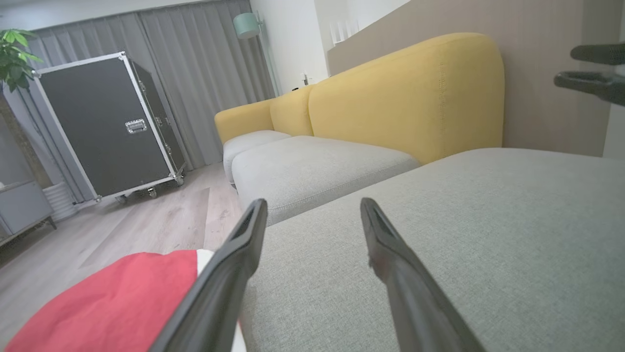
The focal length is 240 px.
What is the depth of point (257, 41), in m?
3.332
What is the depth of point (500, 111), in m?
0.782
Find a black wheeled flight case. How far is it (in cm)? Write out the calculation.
Location: (107, 127)
Endpoints: (86, 59), (138, 191)
Size in pixels = √((138 - 86)² + (191 - 59)²) = 142 px
True size ≈ 117.4 cm
Distance from the camera = focal length · true size / size in pixels = 240 · 117.4 / 142 = 198.4 cm
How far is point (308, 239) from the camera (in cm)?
36.1
